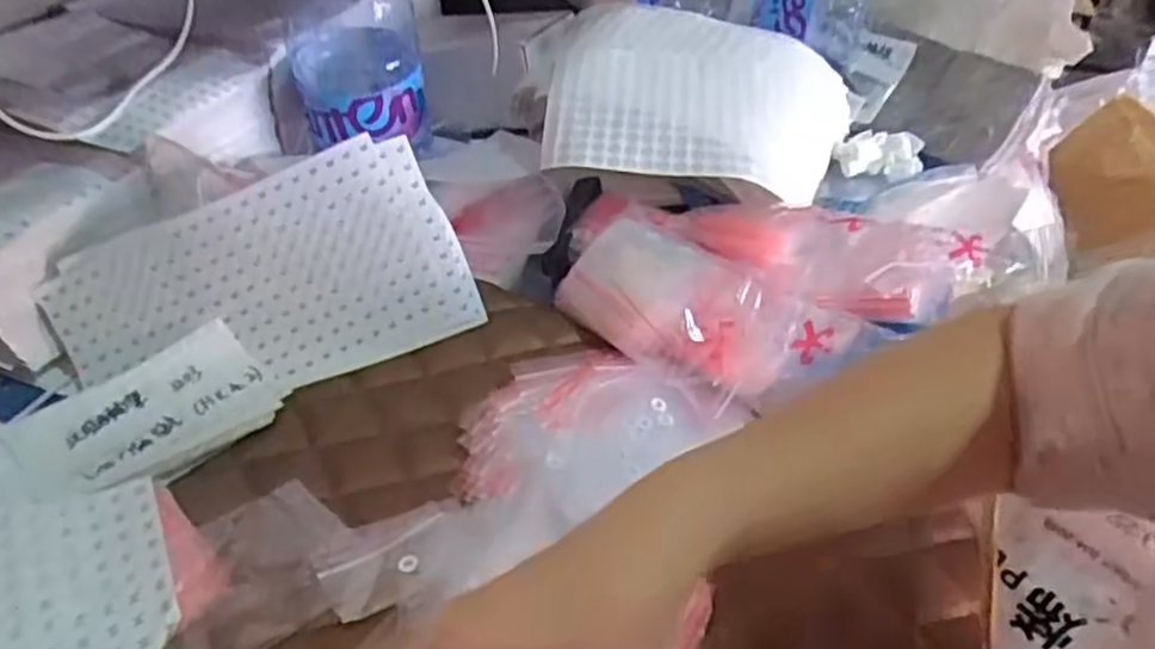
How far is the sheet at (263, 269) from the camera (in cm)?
52.1
